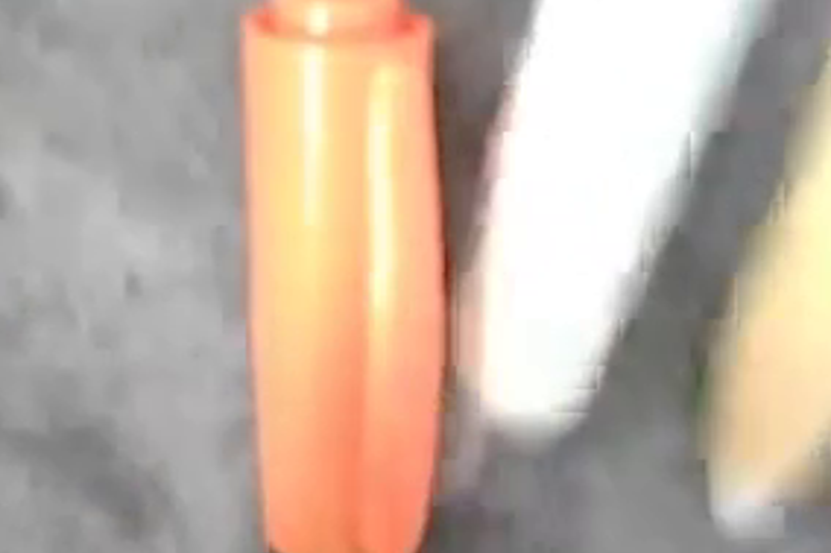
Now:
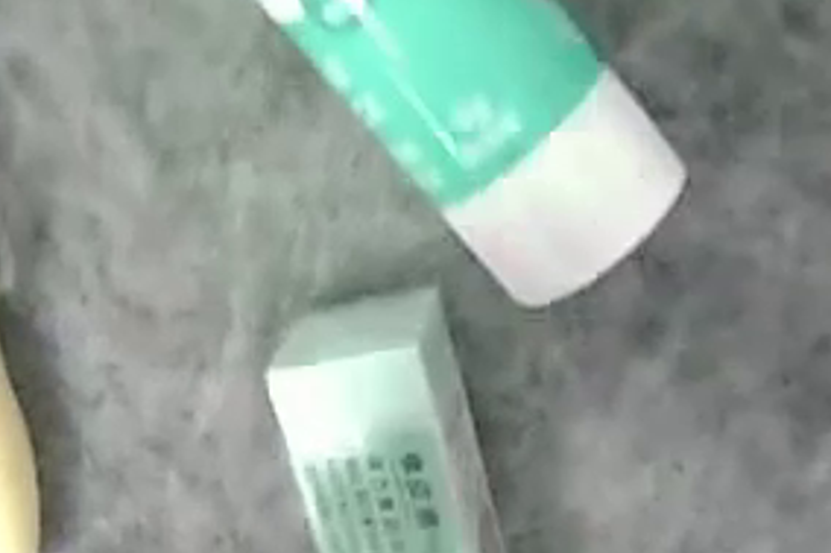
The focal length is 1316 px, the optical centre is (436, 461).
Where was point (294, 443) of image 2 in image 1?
out of view
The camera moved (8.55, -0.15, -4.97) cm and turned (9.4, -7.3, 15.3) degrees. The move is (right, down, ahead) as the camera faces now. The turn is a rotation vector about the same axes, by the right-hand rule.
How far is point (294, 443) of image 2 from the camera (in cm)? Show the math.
In image 1: out of view, so can't triangulate
Estimated depth ≈ 13.3 cm
